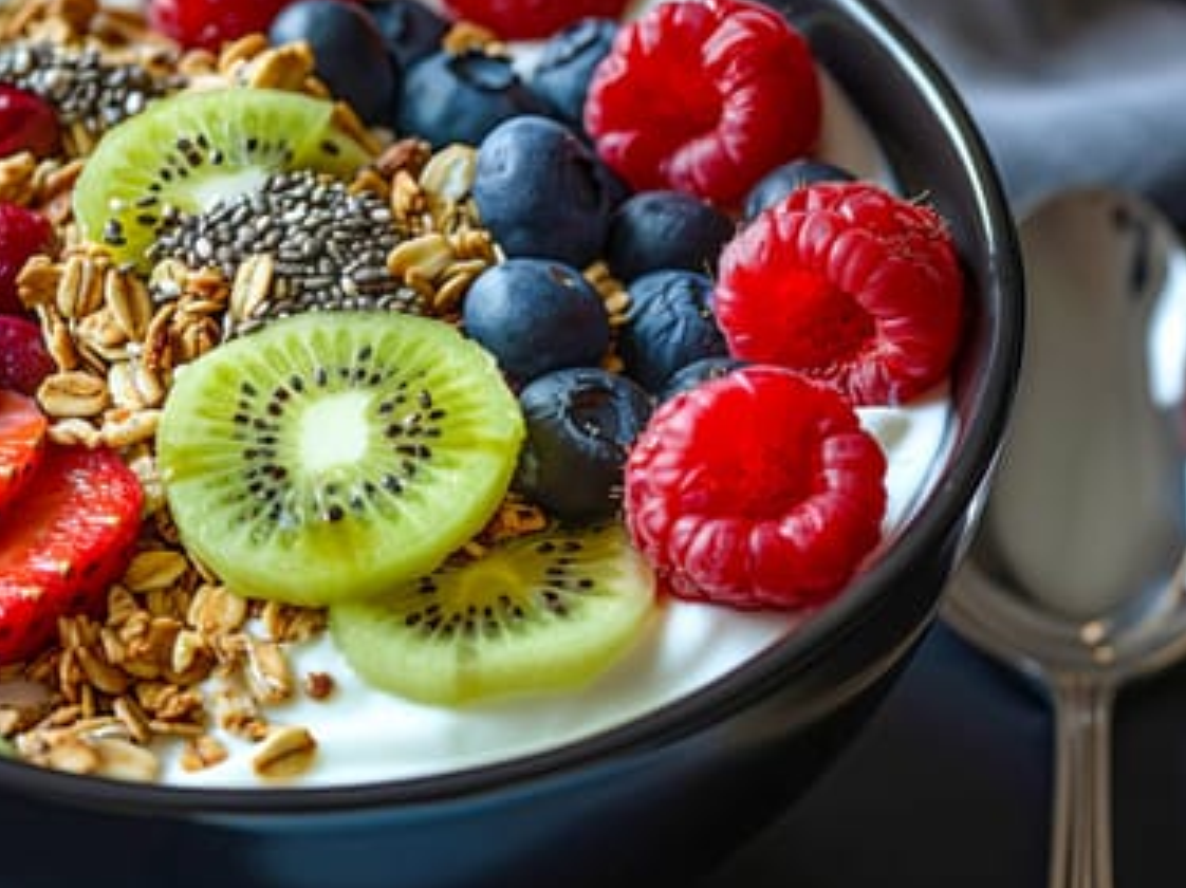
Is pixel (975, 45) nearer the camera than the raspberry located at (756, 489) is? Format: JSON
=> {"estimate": false}
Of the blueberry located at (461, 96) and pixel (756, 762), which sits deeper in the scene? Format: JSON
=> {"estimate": "blueberry located at (461, 96)"}
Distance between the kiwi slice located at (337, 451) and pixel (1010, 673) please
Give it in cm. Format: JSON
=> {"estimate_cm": 10.0}
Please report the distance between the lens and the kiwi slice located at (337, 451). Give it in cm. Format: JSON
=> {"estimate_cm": 37.2}
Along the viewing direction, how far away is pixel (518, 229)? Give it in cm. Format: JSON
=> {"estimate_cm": 39.3}
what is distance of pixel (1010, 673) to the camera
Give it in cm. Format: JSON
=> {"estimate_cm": 43.1}
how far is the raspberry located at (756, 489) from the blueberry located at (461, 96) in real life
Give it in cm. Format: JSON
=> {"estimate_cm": 6.9}
